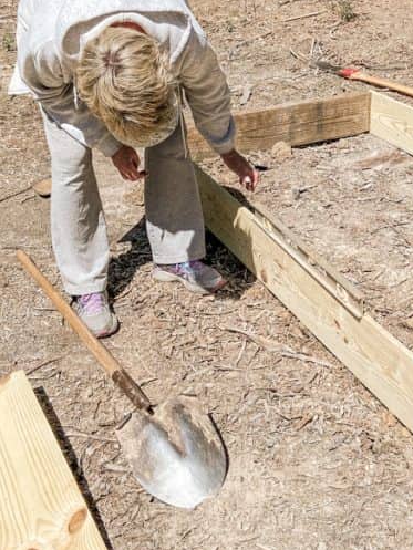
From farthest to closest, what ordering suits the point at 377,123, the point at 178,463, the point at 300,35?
the point at 300,35
the point at 377,123
the point at 178,463

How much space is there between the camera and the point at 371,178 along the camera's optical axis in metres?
4.07

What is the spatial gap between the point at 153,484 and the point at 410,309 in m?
1.35

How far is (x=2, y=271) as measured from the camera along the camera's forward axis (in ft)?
11.3

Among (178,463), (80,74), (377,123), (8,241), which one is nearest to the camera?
(80,74)

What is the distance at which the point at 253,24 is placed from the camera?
662 cm

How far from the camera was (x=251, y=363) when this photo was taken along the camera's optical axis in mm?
2880

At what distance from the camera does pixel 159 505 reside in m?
2.38

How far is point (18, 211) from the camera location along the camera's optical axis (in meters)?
3.91

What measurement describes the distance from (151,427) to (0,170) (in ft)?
8.01

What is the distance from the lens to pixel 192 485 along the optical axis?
93.2 inches

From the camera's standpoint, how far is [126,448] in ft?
8.32

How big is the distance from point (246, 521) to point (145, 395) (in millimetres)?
604

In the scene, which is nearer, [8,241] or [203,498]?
[203,498]

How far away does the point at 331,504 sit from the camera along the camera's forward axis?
91.6 inches

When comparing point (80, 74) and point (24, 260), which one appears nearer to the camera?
point (80, 74)

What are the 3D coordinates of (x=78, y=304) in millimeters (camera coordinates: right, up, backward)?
(-529, -115, -3082)

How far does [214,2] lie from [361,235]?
16.1 feet

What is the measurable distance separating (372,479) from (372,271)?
1189 mm

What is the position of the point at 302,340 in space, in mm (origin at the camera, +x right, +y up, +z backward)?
(391, -257, -2961)

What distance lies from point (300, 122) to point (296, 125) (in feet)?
0.11

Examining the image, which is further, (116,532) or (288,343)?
(288,343)

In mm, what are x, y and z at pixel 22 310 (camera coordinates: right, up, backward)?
(-785, -142, -3205)
